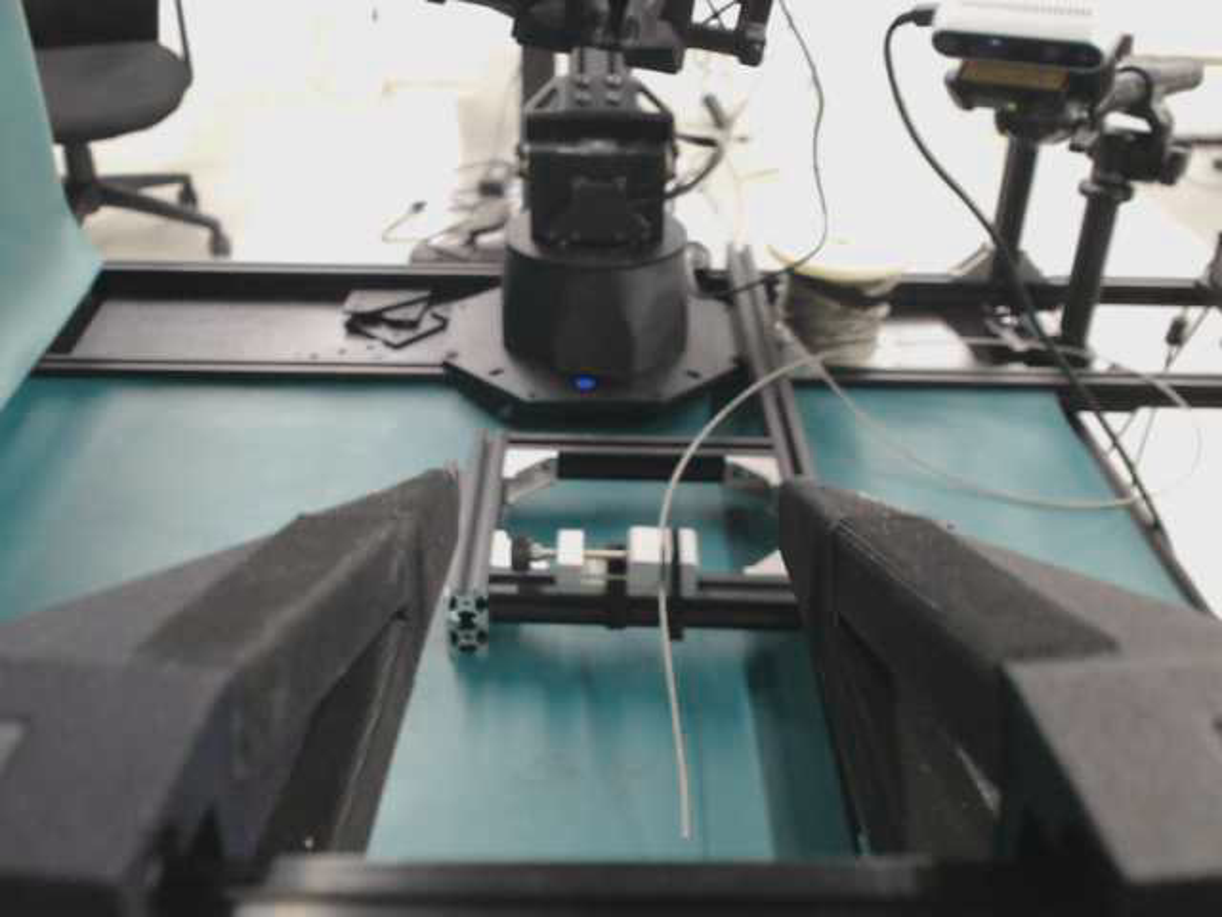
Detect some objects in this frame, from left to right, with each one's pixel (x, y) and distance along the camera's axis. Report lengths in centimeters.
black office chair: [104, 67], 239.4 cm
black aluminum frame: [720, 600], 57.2 cm
wire spool: [837, 304], 83.6 cm
black camera mount: [1043, 115], 70.6 cm

